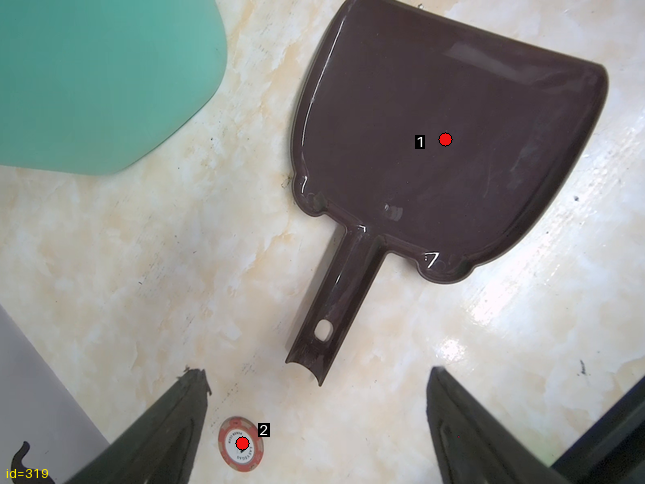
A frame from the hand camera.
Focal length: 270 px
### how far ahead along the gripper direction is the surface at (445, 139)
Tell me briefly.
The surface at (445, 139): 12.0 cm.

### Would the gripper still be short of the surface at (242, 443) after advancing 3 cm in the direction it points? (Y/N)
Y

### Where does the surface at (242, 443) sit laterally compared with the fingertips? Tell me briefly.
5.6 cm to the left, approximately.

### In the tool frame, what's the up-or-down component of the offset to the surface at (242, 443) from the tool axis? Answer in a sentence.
I'd say 15.7 cm down.

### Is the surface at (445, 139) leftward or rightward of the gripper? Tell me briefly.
Confirmed: right.

